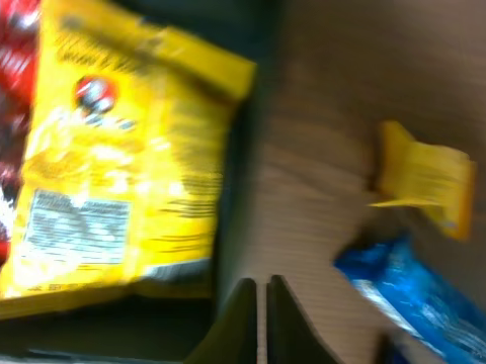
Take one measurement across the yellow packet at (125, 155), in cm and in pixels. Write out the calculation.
True size ≈ 15.1 cm
Edge pixels: (98, 302), (150, 25)
Size in the image = √((150 - 98)² + (302 - 25)²) = 282 px
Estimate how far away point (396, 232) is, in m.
0.25
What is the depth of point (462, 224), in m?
0.23
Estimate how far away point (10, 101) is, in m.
0.15
